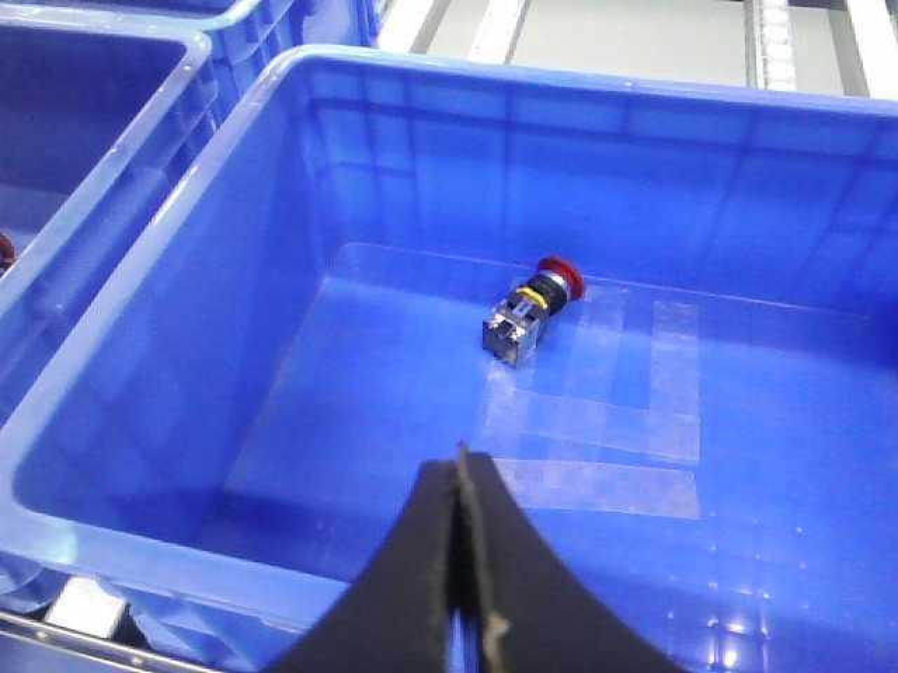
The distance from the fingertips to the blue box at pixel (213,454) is 31 centimeters.
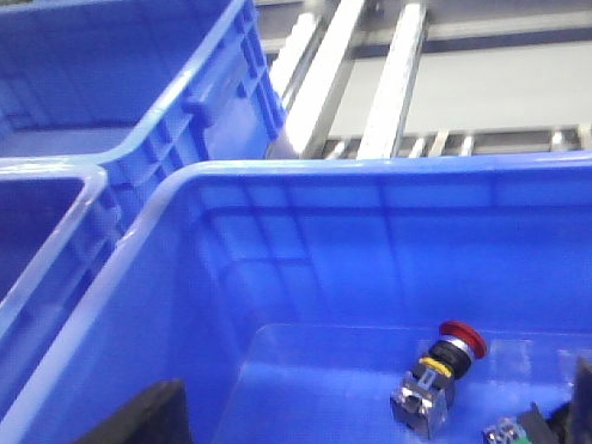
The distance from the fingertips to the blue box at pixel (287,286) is 35 centimeters.
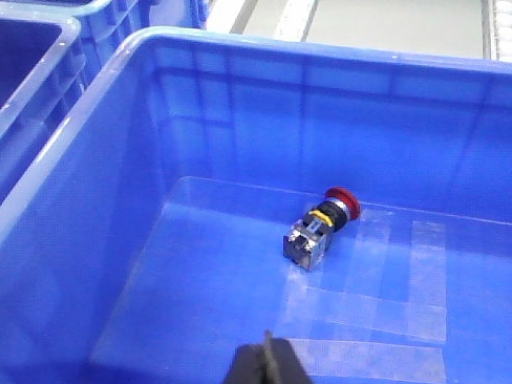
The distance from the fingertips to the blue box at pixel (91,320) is 32 centimeters.
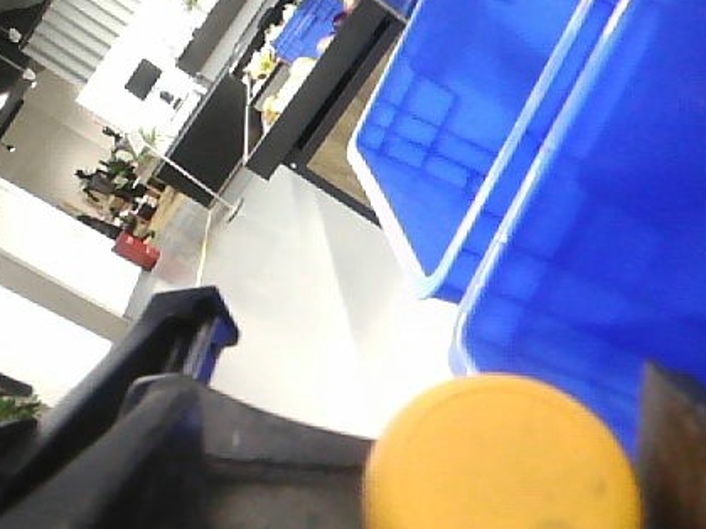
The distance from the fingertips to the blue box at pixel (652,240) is 35 centimeters.
